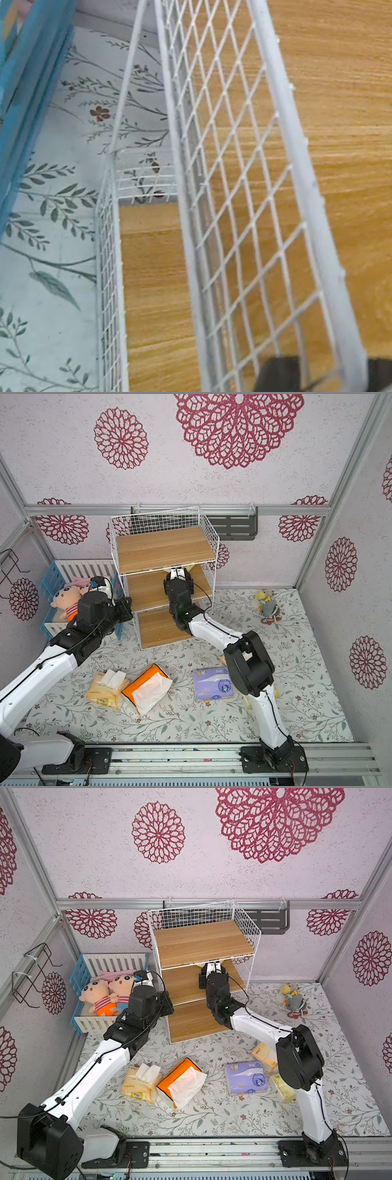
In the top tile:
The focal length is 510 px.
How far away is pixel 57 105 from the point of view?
0.463 metres

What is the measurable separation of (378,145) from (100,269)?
0.261 meters

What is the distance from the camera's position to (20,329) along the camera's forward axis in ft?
1.271

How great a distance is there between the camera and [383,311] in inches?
6.39

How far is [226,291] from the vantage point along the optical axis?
147mm

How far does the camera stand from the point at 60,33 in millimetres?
430

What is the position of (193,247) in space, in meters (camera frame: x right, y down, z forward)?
(0.001, 0.013, 0.165)

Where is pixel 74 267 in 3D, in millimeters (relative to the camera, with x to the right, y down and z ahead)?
(-77, 43, 410)

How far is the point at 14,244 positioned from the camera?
410 millimetres

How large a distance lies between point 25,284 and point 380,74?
0.284m

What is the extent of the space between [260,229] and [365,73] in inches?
3.61

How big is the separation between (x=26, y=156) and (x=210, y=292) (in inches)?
11.91

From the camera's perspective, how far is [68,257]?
0.413m

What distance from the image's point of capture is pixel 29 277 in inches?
15.85

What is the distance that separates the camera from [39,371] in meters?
0.379

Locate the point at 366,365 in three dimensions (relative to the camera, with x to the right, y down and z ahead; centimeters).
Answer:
(2.7, 2.5, 8.3)

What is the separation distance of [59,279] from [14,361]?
5.1 centimetres
